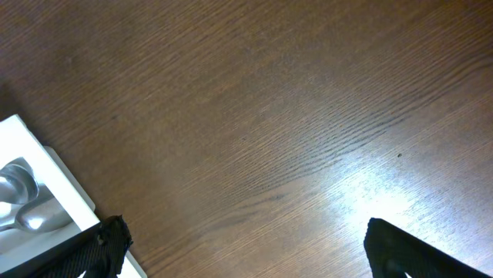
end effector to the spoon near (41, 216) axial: 120mm
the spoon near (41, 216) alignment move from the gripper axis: 204mm left, 103mm down
